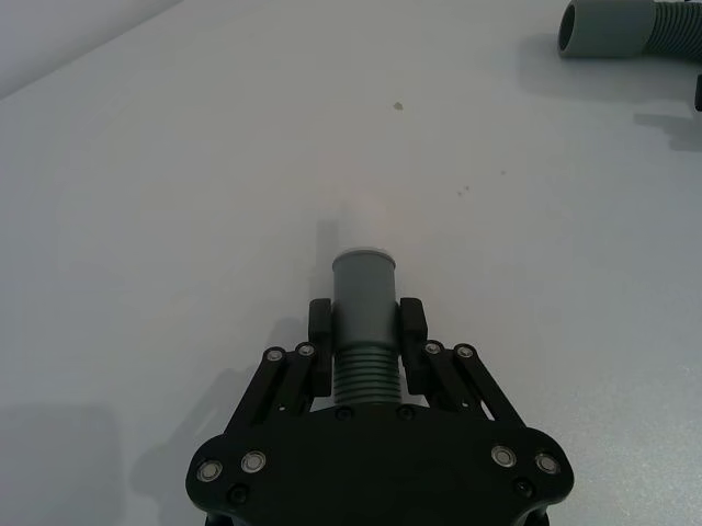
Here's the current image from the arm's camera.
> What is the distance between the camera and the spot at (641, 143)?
Roughly 22.6 cm.
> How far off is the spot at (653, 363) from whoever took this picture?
Roughly 17.0 cm.
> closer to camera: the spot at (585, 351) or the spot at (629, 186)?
The spot at (585, 351).
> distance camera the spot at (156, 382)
Roughly 17.6 cm.
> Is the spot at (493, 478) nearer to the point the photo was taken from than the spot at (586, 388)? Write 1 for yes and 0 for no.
1
